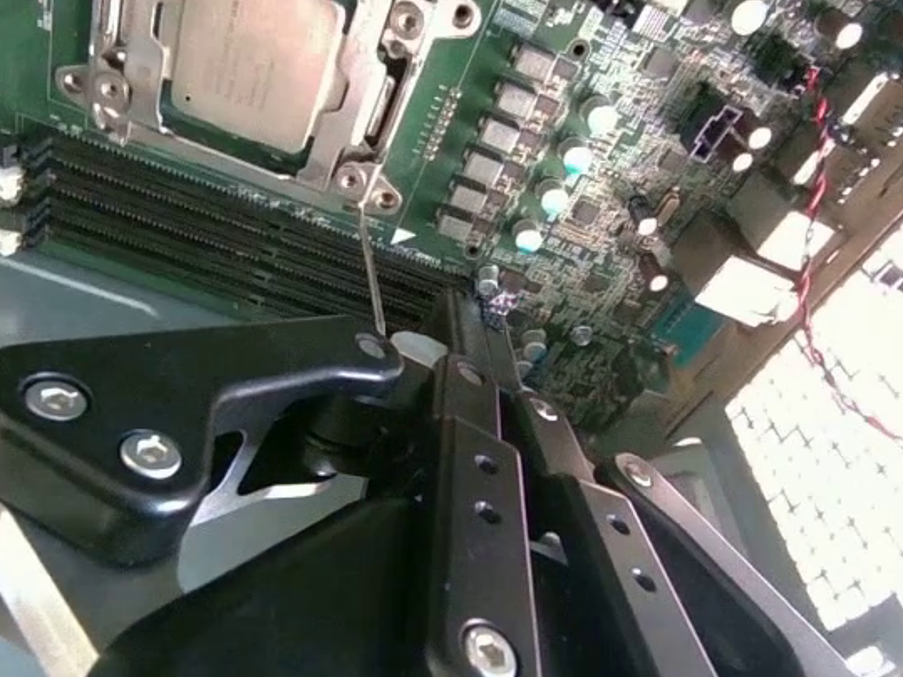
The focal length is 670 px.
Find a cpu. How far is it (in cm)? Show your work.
Pixel: (253, 59)
Endpoints: (178, 39), (333, 74)
Span in pixels = sqrt((333 - 178)^2 + (74 - 39)^2) = 159 px
Real span: about 4.0 cm
Distance from the camera = focal length * real span / span in pixels = 670 * 4.0 / 159 = 16.9 cm
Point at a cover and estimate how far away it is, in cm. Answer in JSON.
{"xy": [315, 161], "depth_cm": 18.9}
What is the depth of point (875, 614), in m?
0.140
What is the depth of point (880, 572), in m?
0.143
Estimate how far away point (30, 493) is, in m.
0.068
